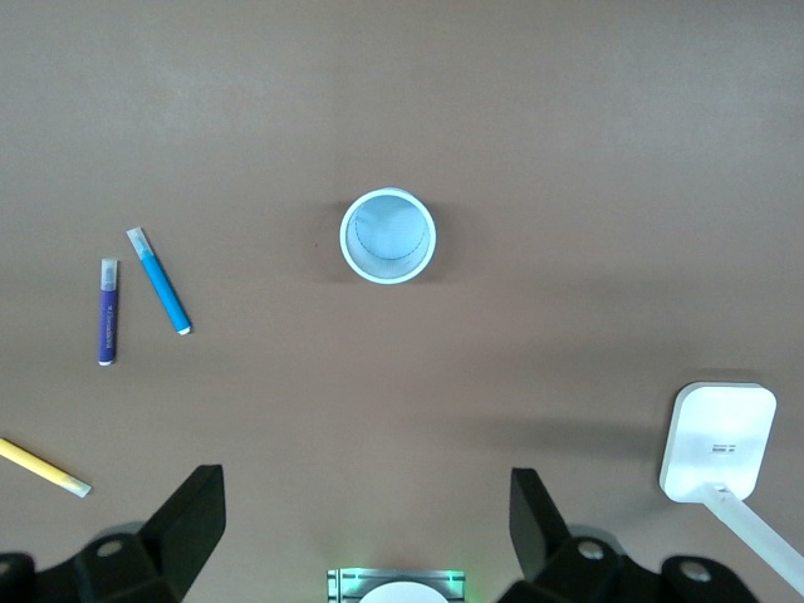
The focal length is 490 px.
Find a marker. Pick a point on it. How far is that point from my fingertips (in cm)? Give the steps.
Where the fingertips would meet: pixel (372, 480), depth ≈ 16.4 cm
Marker: pixel (148, 260), depth ≈ 55.7 cm
Ahead = object depth - fingertip depth = 55.7 - 16.4 = 39.3 cm
Right of the fingertips ≈ -28.4 cm
Down from the fingertips ≈ -10.9 cm
Total distance = sqrt(ahead^2 + right^2 + down^2) = sqrt(39.3^2 + (-28.4)^2 + (-10.9)^2) = 49.7 cm
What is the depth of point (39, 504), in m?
0.653
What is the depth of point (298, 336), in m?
0.589
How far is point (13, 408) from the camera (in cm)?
61.4
